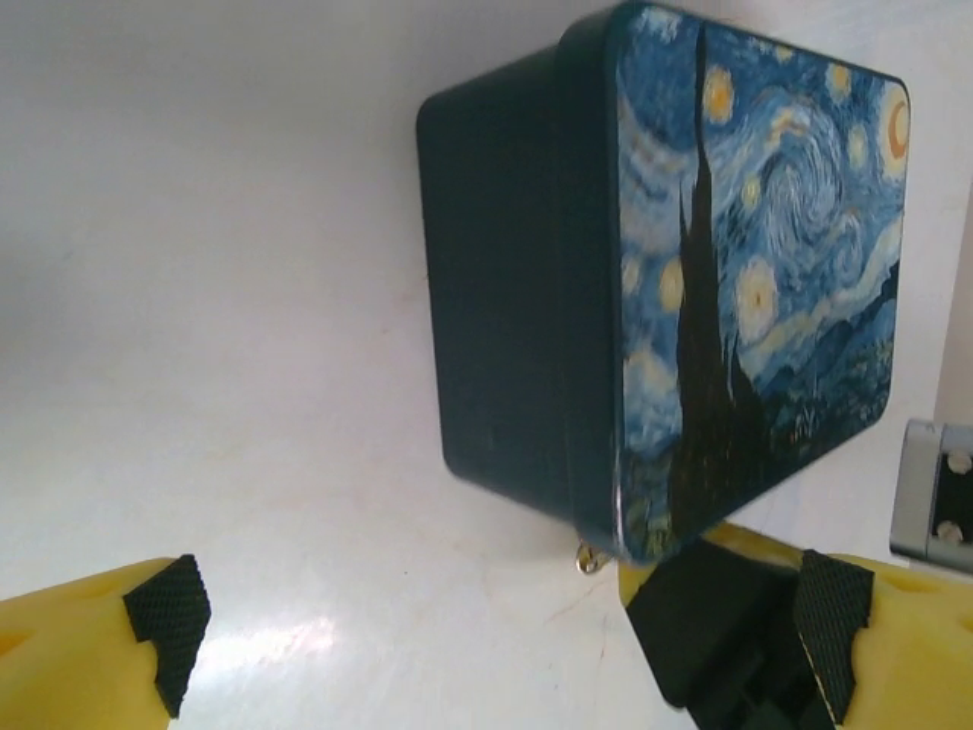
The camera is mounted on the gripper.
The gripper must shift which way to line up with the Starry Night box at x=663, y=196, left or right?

Right.

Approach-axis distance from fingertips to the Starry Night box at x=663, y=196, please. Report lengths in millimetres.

64 millimetres.

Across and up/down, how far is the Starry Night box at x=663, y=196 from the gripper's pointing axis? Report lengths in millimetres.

36 millimetres right, then 48 millimetres up.

